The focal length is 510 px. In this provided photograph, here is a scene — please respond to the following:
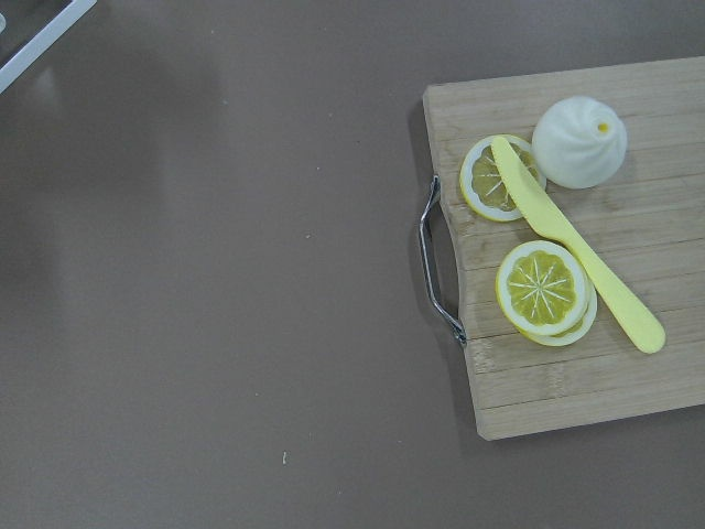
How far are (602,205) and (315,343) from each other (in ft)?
0.70

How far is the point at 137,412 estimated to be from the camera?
32.9cm

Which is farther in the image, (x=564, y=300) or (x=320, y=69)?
(x=320, y=69)

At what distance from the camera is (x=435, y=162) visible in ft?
1.14

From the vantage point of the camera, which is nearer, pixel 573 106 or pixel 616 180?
pixel 573 106

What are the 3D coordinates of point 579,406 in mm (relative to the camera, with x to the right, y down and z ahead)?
(147, 90, 331)

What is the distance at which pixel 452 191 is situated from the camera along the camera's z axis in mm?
343

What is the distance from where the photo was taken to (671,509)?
1.113ft

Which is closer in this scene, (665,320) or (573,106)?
(573,106)

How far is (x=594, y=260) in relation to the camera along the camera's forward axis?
33.3cm

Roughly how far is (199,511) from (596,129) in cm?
34.2

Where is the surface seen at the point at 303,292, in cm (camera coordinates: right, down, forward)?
(-3.3, 1.7, 34.4)

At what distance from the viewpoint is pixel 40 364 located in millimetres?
329

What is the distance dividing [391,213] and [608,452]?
0.710ft

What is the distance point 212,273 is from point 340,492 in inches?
6.50

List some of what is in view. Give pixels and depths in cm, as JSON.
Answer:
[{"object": "white bun", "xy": [581, 142], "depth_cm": 31.4}, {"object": "yellow spoon", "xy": [574, 243], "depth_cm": 33.3}]

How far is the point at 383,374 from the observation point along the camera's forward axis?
340 millimetres

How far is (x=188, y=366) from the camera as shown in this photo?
33.4cm
